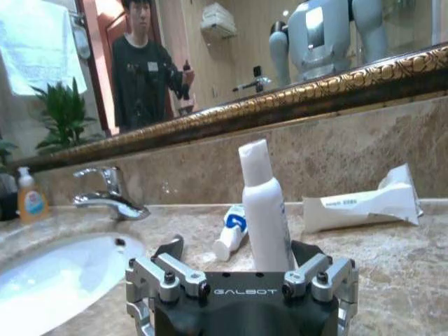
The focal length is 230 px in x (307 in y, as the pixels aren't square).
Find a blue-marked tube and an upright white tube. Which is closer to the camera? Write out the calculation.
Blue-marked tube: pixel (231, 232), depth ≈ 36.9 cm
Upright white tube: pixel (261, 207), depth ≈ 19.6 cm
Comparison: 19.6 < 36.9
Answer: upright white tube
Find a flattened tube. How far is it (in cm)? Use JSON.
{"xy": [360, 203], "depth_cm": 33.6}
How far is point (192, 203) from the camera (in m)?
0.619
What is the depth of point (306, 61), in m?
1.115
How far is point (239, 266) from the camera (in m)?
0.334
